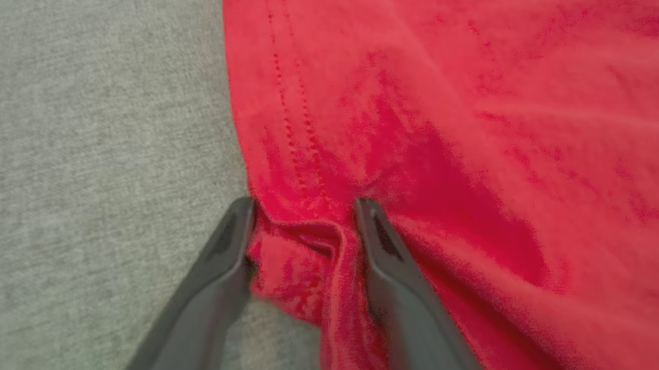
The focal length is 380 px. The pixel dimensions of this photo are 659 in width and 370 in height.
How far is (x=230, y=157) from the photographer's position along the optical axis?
0.323 ft

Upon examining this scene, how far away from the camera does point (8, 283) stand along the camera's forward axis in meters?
0.08

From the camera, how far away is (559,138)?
0.340 feet

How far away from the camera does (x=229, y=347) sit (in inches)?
3.09

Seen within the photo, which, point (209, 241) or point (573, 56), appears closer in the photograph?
point (209, 241)

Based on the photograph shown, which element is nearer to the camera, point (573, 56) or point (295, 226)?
point (295, 226)

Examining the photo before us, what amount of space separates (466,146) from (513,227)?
2.2 centimetres

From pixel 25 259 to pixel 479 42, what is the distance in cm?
13.8

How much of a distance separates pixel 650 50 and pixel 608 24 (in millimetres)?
15

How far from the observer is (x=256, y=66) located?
0.11 m

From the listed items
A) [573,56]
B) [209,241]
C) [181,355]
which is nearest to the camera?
[181,355]

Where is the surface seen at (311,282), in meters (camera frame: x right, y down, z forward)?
(-0.004, 0.022, 0.086)

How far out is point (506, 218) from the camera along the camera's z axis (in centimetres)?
9.2

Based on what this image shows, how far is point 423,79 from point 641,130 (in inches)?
2.31

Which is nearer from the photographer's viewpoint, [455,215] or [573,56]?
[455,215]

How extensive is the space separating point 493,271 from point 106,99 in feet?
0.36

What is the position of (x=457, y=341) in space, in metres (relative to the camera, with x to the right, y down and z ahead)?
(0.022, 0.027, 0.067)

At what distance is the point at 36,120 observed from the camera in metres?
0.10

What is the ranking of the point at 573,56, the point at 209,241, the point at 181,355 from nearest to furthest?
1. the point at 181,355
2. the point at 209,241
3. the point at 573,56

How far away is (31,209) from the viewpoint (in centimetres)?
8.7

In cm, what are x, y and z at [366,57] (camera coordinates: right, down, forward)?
(1.0, -3.6, 10.8)

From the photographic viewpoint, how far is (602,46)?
123 mm

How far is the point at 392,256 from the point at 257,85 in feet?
0.19
